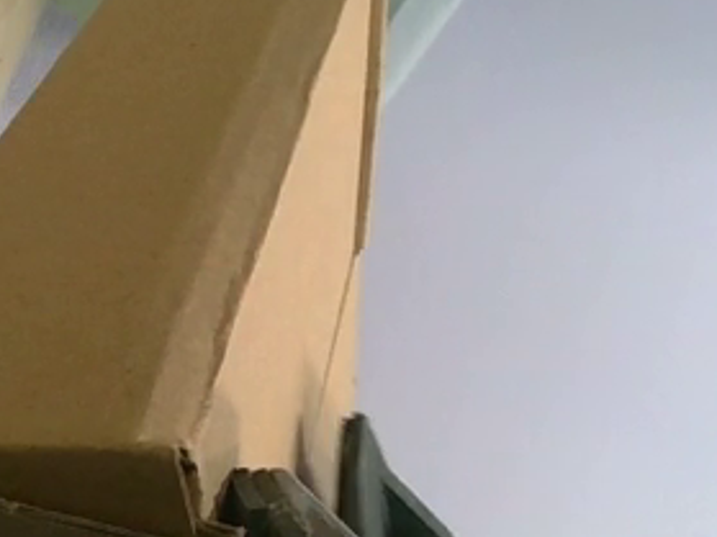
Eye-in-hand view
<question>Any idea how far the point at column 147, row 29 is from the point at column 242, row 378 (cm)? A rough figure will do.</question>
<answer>8 centimetres or so.</answer>
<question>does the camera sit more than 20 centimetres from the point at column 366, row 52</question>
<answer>Yes</answer>
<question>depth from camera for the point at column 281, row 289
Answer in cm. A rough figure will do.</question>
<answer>Close to 16 centimetres.</answer>
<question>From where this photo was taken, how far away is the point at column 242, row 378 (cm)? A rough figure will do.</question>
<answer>I'd estimate 14 centimetres.</answer>
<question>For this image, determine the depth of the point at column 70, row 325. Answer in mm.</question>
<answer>It's roughly 127 millimetres from the lens.</answer>
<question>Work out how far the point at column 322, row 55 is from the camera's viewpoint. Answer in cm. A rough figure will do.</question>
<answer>19 centimetres, roughly.</answer>
